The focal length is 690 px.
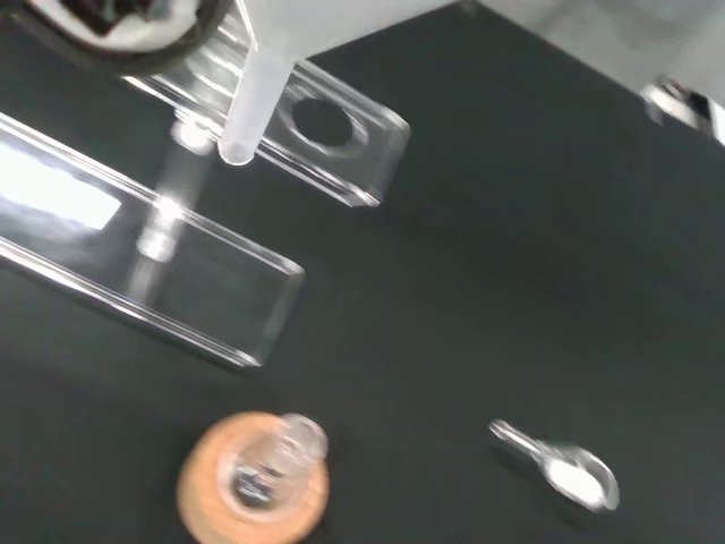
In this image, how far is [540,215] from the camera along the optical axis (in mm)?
706

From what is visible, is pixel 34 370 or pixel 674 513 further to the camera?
pixel 674 513

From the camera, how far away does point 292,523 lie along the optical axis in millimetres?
392

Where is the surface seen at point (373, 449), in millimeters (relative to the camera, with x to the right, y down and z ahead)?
(5, 121, 474)

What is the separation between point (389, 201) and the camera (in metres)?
0.621

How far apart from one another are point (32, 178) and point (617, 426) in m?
0.493

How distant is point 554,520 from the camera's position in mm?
506

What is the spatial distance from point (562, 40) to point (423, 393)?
0.770m

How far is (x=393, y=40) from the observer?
2.522 feet

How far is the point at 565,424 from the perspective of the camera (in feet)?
1.846

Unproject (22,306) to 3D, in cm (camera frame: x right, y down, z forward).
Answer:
(-20.9, 2.0, 42.6)

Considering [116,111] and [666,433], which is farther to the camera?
[666,433]

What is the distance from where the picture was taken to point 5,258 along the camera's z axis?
438mm

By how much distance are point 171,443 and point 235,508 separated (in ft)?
0.206

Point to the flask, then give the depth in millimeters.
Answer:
[267,472], 380 millimeters

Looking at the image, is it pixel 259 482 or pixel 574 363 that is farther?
pixel 574 363

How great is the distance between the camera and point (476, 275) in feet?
2.017

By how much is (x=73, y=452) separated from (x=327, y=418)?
0.524 ft
